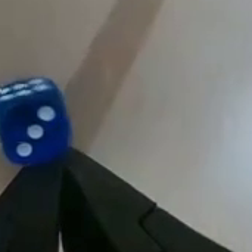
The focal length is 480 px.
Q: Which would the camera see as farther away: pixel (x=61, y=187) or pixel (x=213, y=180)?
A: pixel (x=213, y=180)
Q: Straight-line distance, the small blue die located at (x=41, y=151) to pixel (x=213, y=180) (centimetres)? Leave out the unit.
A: 4.6
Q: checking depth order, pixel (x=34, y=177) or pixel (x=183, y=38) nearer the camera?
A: pixel (x=34, y=177)
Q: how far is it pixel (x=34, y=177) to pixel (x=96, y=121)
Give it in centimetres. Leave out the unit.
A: 2.4
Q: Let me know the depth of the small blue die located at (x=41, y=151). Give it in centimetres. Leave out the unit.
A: 9.5
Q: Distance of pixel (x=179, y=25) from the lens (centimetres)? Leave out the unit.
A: 10.6
